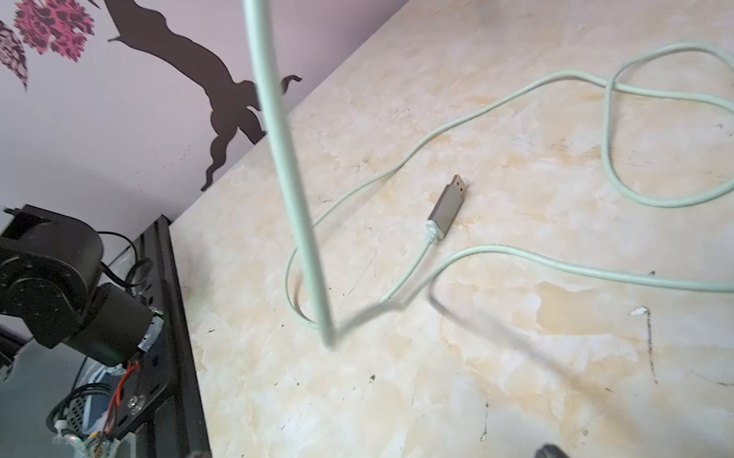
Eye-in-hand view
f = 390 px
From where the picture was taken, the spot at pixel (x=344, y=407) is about 0.23 meters away.
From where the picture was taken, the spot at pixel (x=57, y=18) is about 0.54 meters away.
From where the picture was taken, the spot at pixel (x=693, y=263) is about 0.18 meters away.
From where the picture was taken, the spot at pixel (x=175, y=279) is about 0.49 meters away.
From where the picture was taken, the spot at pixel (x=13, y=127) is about 0.55 meters away.
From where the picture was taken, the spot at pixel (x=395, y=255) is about 0.30 meters away.
